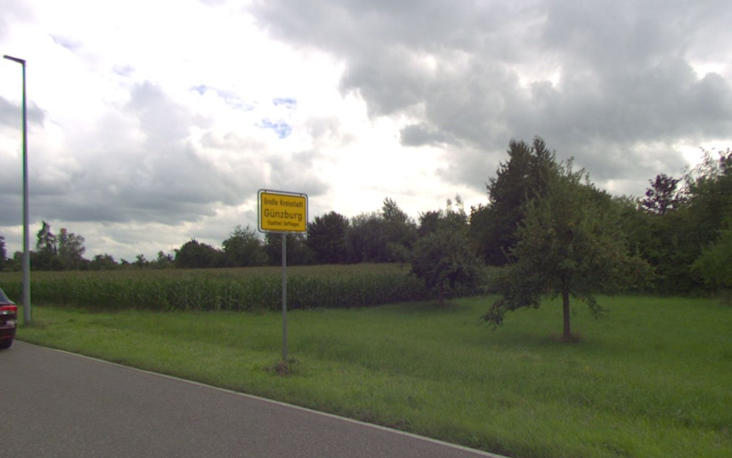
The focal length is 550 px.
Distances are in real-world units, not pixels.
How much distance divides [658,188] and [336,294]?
142ft

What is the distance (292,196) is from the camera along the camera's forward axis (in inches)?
367

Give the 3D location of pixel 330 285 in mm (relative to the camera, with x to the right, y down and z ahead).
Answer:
(-2053, 3200, 31943)

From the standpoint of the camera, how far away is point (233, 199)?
8775 millimetres

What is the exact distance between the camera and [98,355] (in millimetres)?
10796

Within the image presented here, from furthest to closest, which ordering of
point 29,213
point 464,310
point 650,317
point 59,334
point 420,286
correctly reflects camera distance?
point 420,286 → point 464,310 → point 650,317 → point 29,213 → point 59,334

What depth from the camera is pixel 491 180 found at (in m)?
57.8

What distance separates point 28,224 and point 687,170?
46955mm

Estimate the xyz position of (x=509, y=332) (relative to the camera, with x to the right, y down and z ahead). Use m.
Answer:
(5.13, 3.58, 19.09)

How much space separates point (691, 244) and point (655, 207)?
61.3ft

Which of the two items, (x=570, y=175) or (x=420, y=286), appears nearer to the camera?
(x=570, y=175)

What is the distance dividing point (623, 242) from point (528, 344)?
4.13 meters

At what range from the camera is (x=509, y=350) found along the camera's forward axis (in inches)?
537

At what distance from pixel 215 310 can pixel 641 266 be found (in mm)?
19001

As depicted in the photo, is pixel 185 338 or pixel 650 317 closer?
pixel 185 338

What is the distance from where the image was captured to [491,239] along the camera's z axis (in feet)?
178

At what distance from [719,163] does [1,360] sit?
48.8 meters

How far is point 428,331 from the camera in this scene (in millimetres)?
20735

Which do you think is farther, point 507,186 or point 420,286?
point 507,186

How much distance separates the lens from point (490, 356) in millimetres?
11766

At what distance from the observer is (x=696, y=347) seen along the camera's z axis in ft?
48.9

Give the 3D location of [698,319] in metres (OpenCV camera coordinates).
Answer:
(14.89, 3.94, 23.71)

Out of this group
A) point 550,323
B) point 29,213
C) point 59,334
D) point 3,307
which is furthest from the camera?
point 550,323
